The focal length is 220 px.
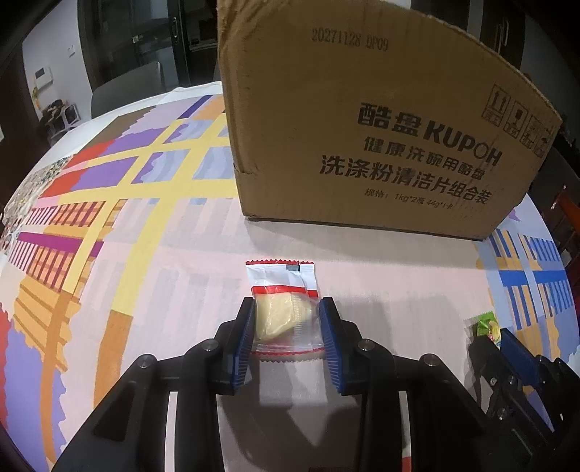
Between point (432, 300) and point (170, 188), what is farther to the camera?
point (170, 188)

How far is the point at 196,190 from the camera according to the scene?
19.0 centimetres

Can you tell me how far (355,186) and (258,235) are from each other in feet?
0.249

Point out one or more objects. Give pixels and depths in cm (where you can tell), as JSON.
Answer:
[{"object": "grey chair", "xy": [127, 87], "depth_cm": 48.4}, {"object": "yellow snack", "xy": [281, 309], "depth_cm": 11.6}, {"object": "green packet", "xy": [485, 325]}, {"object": "patterned tablecloth", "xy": [145, 254], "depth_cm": 15.0}, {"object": "large cardboard box", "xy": [380, 138], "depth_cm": 9.9}]

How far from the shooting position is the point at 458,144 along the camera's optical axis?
3.49 inches

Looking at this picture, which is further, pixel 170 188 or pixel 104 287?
pixel 170 188

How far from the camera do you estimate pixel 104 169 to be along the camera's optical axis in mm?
232

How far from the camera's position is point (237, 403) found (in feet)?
0.317

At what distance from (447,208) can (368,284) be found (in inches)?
3.28

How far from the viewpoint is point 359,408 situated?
3.71 inches

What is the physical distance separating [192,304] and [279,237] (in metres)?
0.075

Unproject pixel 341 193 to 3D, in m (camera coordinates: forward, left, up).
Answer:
(0.135, -0.034, 0.034)

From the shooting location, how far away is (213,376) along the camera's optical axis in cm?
6.3

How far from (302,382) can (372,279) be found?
0.079 metres

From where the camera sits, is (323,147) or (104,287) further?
(104,287)

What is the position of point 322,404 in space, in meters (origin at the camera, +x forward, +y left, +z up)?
(0.097, -0.019, -0.084)

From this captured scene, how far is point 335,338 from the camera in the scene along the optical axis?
0.082 meters

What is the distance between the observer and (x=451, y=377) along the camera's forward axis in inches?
2.05
